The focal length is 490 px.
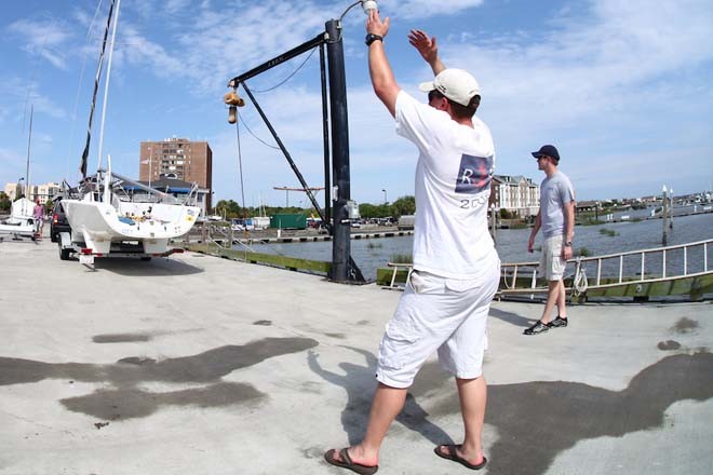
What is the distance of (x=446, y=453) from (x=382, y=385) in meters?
0.55

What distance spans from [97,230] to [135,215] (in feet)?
5.24

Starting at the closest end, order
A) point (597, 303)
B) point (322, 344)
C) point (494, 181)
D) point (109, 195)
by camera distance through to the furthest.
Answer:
point (494, 181) < point (322, 344) < point (597, 303) < point (109, 195)

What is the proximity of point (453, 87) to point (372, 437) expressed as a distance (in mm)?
1731

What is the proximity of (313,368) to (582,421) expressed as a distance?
2002mm

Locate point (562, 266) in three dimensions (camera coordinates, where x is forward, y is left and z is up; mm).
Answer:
(5180, -2162, -301)

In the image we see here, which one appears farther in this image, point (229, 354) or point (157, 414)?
point (229, 354)

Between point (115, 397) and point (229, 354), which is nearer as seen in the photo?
point (115, 397)

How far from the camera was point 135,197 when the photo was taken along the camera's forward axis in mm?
11391

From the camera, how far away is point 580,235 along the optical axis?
48.7m

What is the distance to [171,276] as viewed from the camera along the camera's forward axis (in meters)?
9.59

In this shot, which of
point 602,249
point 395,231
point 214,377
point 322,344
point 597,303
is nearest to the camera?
point 214,377

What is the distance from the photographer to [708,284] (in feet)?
19.9

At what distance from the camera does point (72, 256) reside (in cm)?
1244

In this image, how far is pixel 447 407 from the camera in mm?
3225

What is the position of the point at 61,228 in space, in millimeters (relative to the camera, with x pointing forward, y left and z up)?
(16188, 9702, 302)

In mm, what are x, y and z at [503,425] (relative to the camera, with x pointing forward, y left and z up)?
(2924, -875, -1118)

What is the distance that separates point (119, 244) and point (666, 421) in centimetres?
997

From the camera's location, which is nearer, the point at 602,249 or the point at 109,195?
the point at 109,195

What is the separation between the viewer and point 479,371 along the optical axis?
2514 mm

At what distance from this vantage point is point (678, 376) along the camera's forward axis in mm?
3557

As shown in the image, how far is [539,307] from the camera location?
21.5 ft

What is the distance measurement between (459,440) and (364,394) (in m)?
0.86
